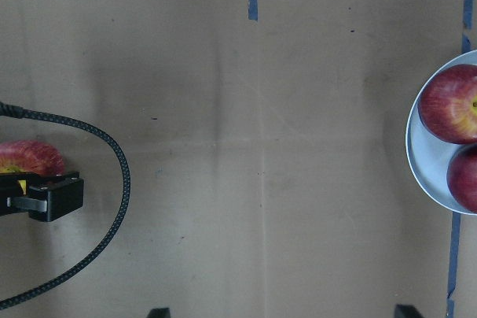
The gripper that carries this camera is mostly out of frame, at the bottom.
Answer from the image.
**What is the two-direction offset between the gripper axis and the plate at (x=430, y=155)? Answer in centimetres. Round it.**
right 19 centimetres, then up 6 centimetres

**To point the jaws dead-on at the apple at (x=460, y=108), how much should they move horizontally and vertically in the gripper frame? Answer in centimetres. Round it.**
right 18 centimetres, then up 11 centimetres

